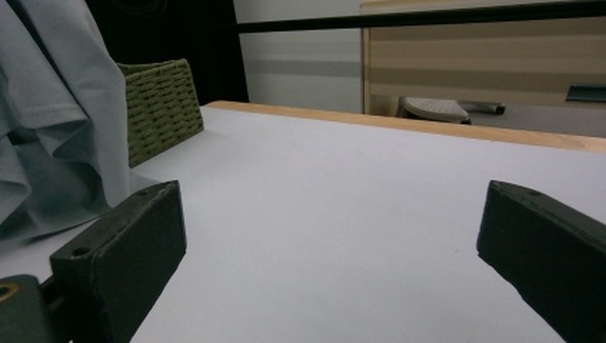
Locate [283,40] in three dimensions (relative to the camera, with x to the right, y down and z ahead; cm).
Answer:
(-9.7, -67.5, 160.2)

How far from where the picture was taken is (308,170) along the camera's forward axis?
0.380 m

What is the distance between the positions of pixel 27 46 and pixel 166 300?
246 mm

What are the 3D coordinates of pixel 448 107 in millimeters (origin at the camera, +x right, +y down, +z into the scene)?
(858, -373, 1825)

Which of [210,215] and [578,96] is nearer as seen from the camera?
[210,215]

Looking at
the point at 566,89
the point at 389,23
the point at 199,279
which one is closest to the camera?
the point at 199,279

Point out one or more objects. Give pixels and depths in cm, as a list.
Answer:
- garment (50, 122): 26.7 cm
- basket (160, 107): 46.0 cm

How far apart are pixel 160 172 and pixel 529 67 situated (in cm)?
137.1

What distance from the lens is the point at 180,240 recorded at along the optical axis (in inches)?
3.42

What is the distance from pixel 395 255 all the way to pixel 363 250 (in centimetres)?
2.5

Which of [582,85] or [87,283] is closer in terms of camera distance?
[87,283]

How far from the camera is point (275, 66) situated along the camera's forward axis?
66.70 inches

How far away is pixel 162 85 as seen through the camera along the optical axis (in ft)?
1.494

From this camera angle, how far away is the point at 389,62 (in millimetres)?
1431

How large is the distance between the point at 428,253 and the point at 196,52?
5.089 feet

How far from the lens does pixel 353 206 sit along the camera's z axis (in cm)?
30.9

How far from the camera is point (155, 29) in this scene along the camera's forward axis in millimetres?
1453

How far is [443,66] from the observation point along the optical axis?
1.332m
